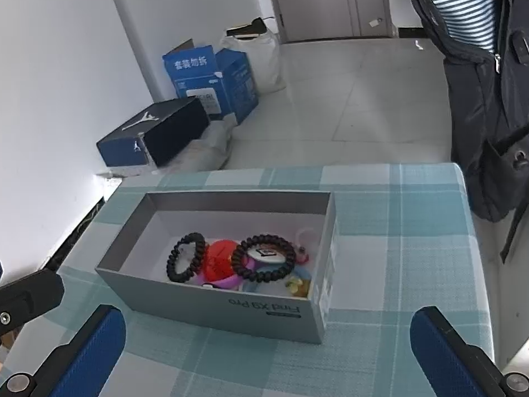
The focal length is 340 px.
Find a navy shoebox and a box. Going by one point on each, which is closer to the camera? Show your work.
Navy shoebox: pixel (159, 132), depth ≈ 104.2 cm
Box: pixel (147, 280), depth ≈ 22.8 cm
Depths: 22.8 < 104.2
Answer: box
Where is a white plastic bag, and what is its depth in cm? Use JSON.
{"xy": [264, 59], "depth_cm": 151.7}
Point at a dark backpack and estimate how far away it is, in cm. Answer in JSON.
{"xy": [489, 1], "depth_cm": 30.0}
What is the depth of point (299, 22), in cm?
224.9
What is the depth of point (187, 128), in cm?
115.3
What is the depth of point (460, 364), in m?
0.068
